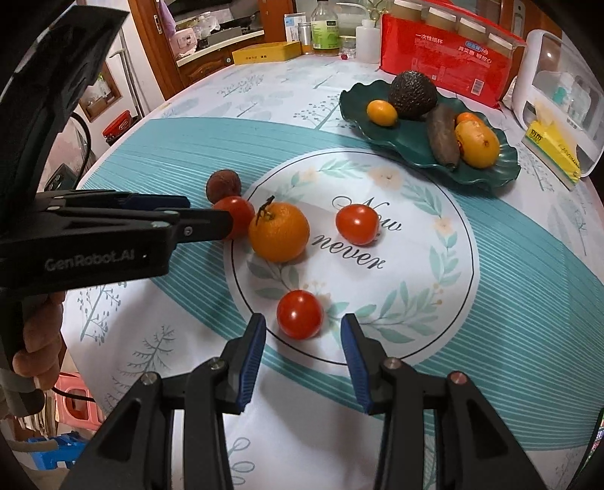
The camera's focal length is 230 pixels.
Q1. How much distance separates the camera from the round printed mat at (415,301)? Answer in cm. Tell me briefly.
A1. Somewhere near 13.6 cm.

Q2. Quick one: how much further out is the surface at (182,126) than the red tomato at (237,215)? Answer in cm. Tell me briefly.
A2. 13.6 cm.

Q3. How far is the dark green plate at (487,173) from where the picture was taken? Answer in cm. Tell me briefly.
A3. Looks like 17.3 cm.

